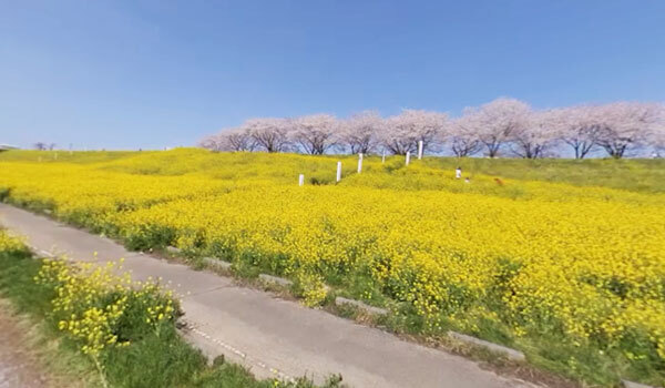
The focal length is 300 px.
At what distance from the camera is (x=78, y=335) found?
2.93m

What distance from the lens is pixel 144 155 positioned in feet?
103

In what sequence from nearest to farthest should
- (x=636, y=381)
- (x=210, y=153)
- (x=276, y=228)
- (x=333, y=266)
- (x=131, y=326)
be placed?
1. (x=636, y=381)
2. (x=131, y=326)
3. (x=333, y=266)
4. (x=276, y=228)
5. (x=210, y=153)

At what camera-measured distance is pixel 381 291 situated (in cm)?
421

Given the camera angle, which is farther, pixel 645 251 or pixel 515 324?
pixel 645 251

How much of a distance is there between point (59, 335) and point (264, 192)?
336 inches

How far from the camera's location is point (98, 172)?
2008cm

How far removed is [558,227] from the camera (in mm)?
6191

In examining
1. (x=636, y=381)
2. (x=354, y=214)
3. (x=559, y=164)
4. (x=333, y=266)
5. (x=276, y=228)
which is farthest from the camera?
(x=559, y=164)

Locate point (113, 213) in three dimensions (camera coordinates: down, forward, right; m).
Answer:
(0.54, 8.31, -6.09)

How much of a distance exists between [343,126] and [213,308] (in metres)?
52.3

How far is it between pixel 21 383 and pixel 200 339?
145 centimetres

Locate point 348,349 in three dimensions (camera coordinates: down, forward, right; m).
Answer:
(1.61, 3.10, 0.17)

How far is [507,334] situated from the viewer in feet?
10.4

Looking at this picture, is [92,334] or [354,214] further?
[354,214]

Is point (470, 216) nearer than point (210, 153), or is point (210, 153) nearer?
point (470, 216)

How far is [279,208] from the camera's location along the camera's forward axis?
27.1ft

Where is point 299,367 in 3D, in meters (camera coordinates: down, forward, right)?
(1.63, 2.81, -0.31)

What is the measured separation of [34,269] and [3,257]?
1128 mm

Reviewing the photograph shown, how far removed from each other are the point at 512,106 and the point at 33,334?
51561mm

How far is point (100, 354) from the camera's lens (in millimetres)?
2768

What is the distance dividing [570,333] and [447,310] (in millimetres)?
1179

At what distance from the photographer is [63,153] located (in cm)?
4538
